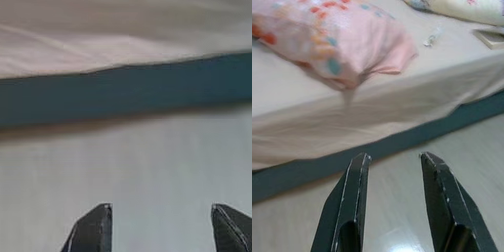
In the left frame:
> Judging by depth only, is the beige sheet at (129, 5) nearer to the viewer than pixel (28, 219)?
Yep
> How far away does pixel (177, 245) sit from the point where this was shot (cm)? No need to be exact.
About 74 centimeters from the camera.
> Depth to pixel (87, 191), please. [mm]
827 millimeters.
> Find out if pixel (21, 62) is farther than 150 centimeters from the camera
Nope
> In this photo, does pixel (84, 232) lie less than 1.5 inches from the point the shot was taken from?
Nope
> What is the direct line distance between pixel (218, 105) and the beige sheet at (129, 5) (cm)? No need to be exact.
Somewhere around 37 centimeters.
